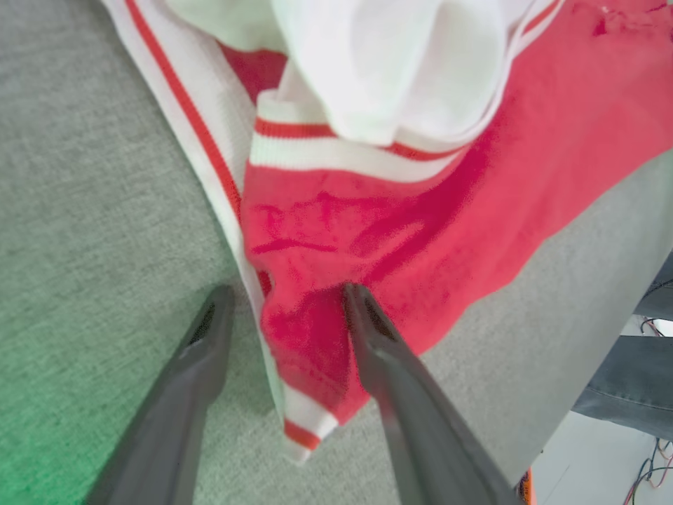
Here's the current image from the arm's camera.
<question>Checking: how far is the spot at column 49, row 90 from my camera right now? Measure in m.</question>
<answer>0.075 m.</answer>
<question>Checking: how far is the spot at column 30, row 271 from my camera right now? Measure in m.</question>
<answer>0.075 m.</answer>
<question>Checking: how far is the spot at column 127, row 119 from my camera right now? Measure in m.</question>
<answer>0.084 m.</answer>
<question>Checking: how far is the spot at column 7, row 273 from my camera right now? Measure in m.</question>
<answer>0.073 m.</answer>
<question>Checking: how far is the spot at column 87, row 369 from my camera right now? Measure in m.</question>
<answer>0.082 m.</answer>
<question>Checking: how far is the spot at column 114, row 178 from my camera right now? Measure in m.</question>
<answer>0.083 m.</answer>
